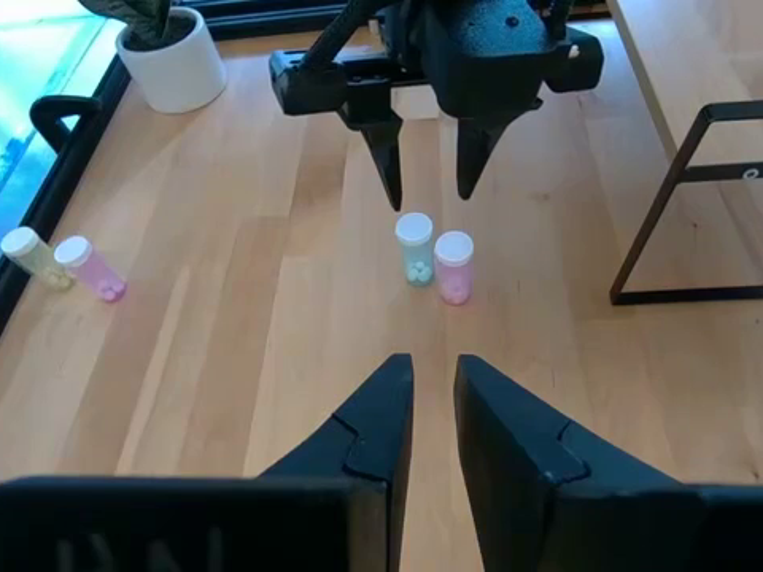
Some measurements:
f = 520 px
Input: Tell me the along-axis distance from the gripper's tips to the bottle at (26, 248). (in centimeters)
Output: 30.4 cm
Input: is the gripper right of the bottle at (26, 248)
(yes/no)
Output: yes
Input: Does the white ribbed cap at (72, 253) lie closer than 90 cm to the tips of the claw? (yes/no)
Output: yes
